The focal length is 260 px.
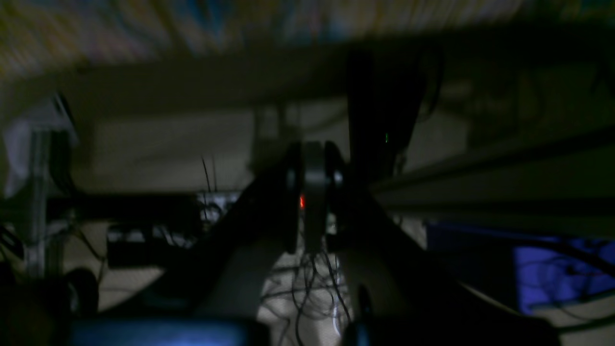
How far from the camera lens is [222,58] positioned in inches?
23.04
